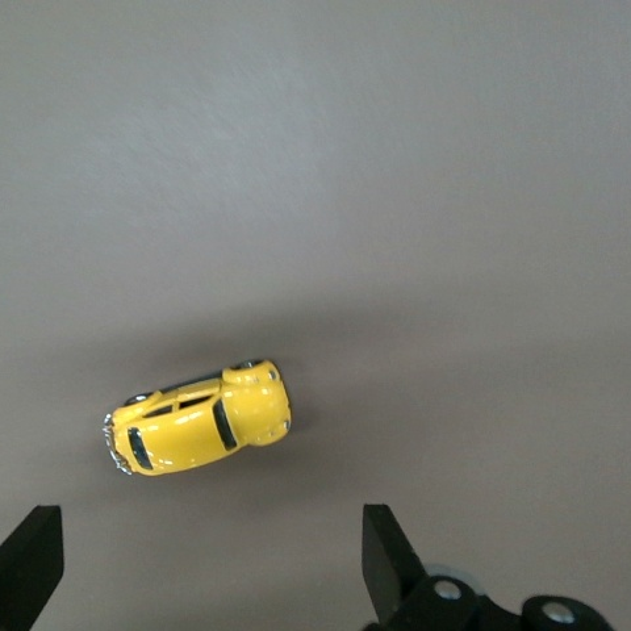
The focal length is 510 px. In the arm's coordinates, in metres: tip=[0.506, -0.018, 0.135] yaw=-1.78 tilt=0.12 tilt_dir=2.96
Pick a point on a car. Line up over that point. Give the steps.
Car: pixel (201, 425)
Spot straight below the gripper: (226, 388)
Error right in the image: about -0.014 m
Error up in the image: about -0.017 m
Image right, in the arm's axes = (cos(yaw), sin(yaw)) = (cos(-1.78), sin(-1.78)) = (-0.208, -0.978)
Image up, in the arm's axes = (-sin(yaw), cos(yaw)) = (0.978, -0.208)
Move = error right * image right + error up * image up = -0.014 * (-0.208, -0.978) + (-0.017) * (0.978, -0.208) = (-0.014, 0.017) m
Target = tip + move = (0.506, -0.018) + (-0.014, 0.017) = (0.492, -0.001) m
Distance to move = sqrt((-0.014)^2 + 0.017^2) = 0.022 m
Lined up already (within 0.02 m)? 0.022 >= 0.02, so no
